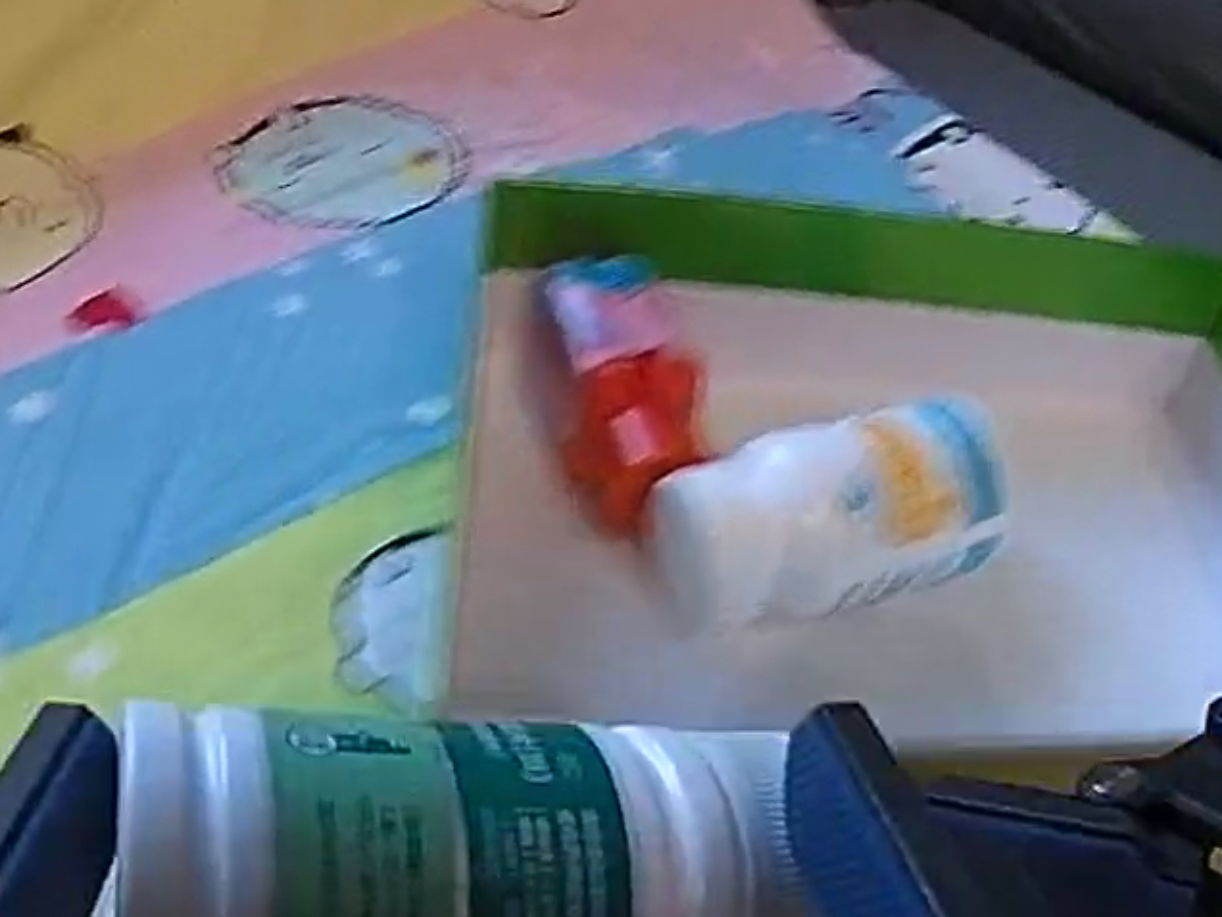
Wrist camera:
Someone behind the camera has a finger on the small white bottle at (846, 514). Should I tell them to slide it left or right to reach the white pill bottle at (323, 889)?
left
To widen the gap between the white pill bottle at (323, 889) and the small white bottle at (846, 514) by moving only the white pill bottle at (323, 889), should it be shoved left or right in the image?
left
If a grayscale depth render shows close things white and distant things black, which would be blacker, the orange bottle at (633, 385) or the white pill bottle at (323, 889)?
the orange bottle
